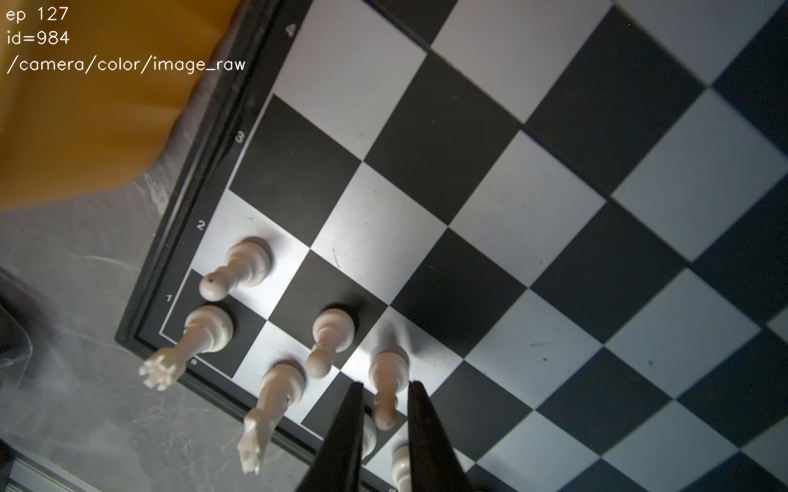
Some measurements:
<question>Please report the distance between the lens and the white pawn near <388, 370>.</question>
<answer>10.1 cm</answer>
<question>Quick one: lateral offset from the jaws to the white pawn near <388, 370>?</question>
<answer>0.2 cm to the right</answer>
